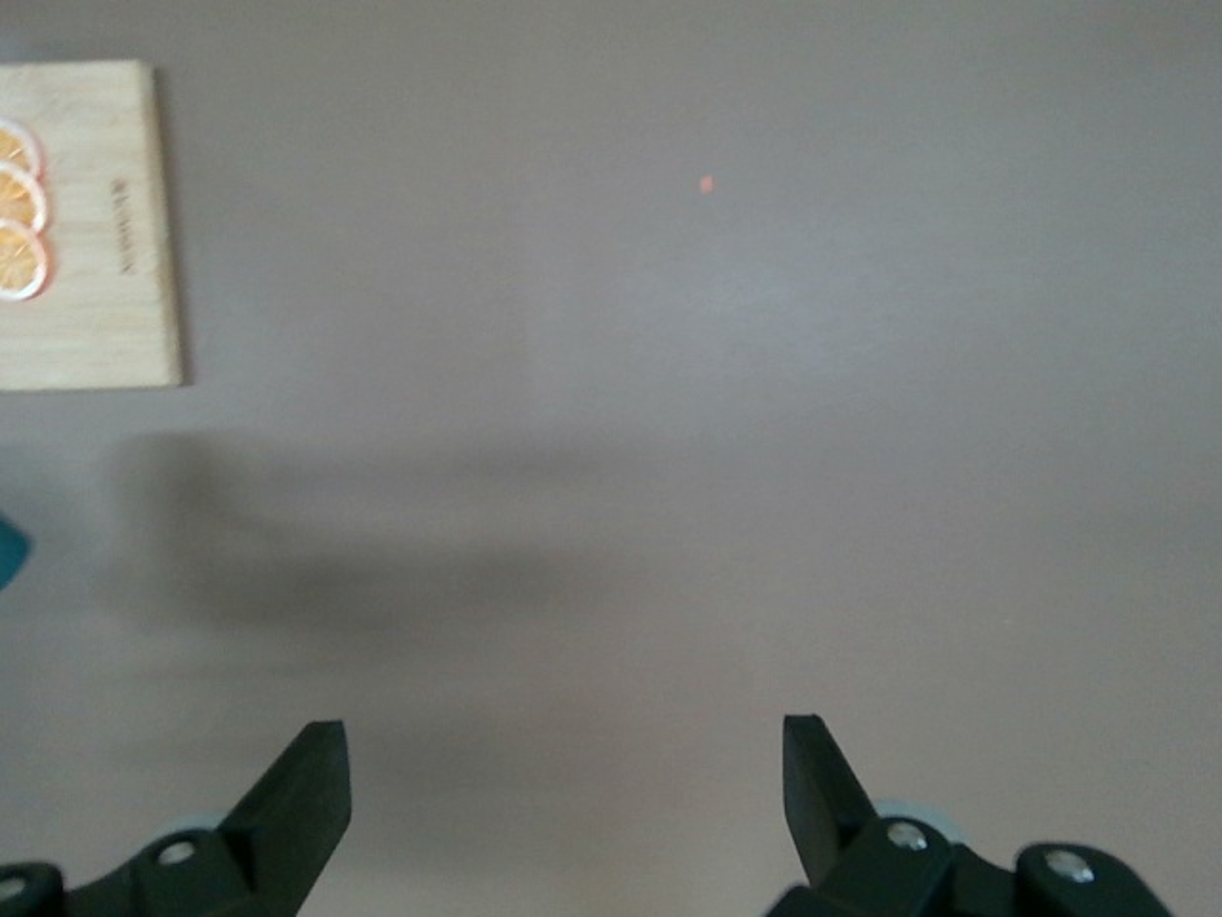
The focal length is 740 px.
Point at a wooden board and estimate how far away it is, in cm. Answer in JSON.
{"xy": [100, 329], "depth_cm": 55.9}
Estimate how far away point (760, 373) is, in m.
0.56
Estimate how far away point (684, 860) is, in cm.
61.2
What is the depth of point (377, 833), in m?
0.62
